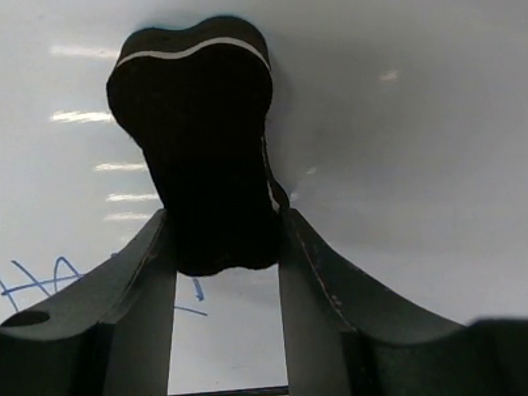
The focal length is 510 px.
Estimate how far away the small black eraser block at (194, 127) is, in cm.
14.7
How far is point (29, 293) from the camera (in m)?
0.199
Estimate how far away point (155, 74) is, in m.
0.122
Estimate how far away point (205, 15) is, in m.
0.136
